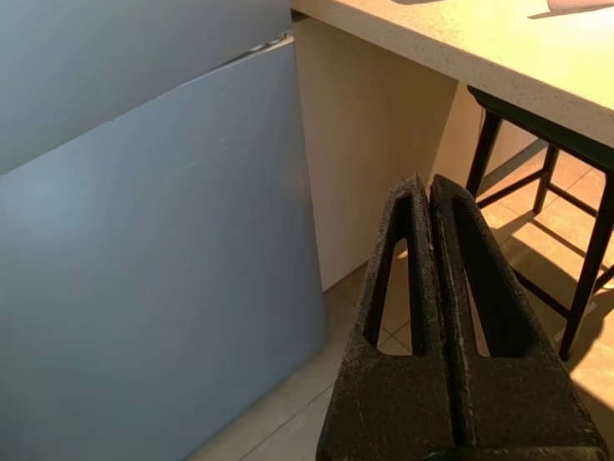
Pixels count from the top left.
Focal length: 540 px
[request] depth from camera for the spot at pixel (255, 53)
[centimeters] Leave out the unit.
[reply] 74.0
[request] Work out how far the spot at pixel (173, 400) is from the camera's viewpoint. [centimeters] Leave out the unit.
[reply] 100.1
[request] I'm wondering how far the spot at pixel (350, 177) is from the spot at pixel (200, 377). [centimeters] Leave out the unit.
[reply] 48.2
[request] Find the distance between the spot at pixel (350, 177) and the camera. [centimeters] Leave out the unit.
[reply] 112.5
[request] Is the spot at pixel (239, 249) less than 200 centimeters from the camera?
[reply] Yes.
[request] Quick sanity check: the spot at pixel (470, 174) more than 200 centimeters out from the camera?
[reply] No.
